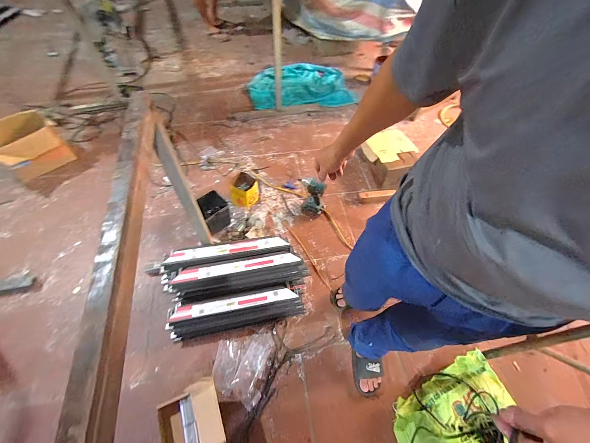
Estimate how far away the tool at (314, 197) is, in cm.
142.3
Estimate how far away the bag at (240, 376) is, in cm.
108.3
